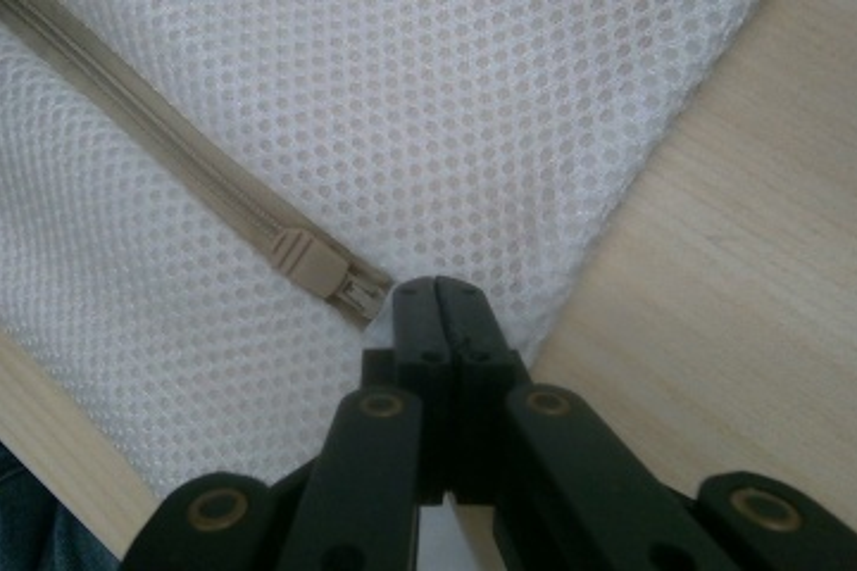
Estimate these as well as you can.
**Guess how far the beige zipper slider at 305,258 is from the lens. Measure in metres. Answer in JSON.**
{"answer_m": 0.112}

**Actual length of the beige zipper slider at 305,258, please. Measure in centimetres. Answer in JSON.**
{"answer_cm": 2.7}

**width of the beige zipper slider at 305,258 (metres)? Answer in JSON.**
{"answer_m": 0.010}

